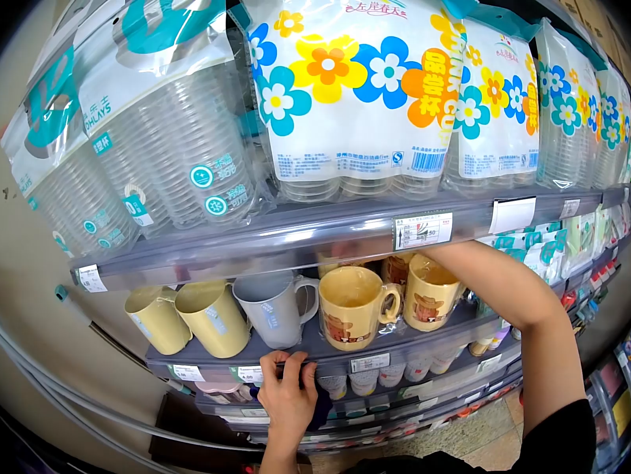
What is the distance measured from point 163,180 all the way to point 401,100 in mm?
206

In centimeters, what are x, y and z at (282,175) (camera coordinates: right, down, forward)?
(-2.5, -4.7, 18.0)

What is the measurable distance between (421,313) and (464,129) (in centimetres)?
24.8

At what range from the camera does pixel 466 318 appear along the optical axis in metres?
0.325

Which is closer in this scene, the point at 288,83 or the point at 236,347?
the point at 288,83

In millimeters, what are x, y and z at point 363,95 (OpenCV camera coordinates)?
(30, -90, 133)

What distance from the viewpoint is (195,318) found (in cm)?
28.9

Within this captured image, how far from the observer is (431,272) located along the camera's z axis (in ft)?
1.107

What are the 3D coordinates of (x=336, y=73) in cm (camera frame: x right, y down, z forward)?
(1.2, -10.0, 12.3)

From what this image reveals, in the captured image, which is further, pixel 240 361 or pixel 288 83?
pixel 240 361

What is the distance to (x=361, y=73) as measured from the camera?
12.3 centimetres

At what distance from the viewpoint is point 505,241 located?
0.327 metres

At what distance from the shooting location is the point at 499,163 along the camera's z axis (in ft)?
0.590

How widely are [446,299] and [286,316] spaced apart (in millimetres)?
224

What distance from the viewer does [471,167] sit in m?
0.183

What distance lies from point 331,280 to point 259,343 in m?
0.159

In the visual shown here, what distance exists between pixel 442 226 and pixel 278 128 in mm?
163

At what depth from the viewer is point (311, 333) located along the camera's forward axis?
0.357m

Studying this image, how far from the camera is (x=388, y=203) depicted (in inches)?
8.00

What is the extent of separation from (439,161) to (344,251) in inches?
7.85

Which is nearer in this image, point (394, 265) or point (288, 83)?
point (288, 83)
